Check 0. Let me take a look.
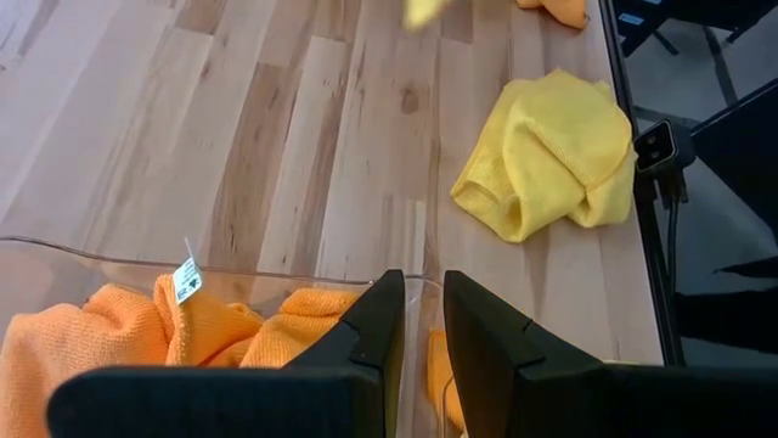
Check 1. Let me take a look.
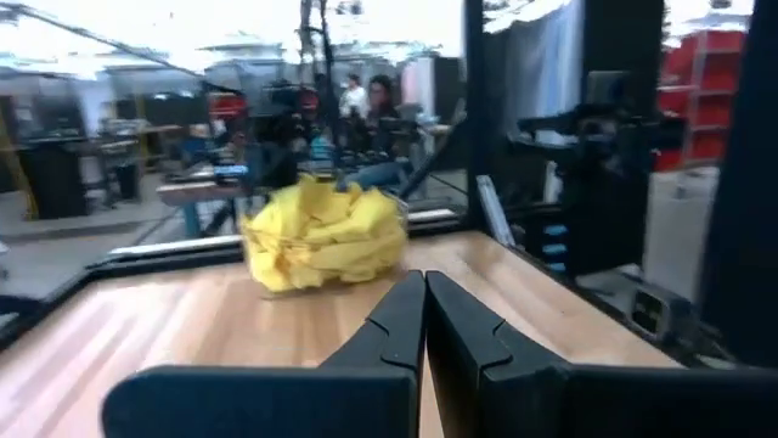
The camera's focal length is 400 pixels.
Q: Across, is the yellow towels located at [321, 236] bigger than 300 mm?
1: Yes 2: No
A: 2
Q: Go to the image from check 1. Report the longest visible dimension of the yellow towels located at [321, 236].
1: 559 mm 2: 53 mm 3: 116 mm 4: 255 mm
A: 4
